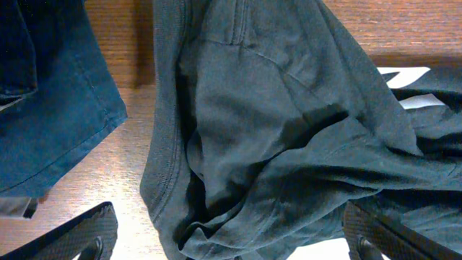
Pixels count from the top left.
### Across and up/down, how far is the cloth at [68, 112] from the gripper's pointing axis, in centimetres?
8.5 cm left; 2.7 cm up.

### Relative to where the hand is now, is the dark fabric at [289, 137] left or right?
Right.

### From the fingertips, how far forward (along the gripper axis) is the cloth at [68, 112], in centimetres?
4.3 cm.

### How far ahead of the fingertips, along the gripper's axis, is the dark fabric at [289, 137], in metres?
0.085 m.

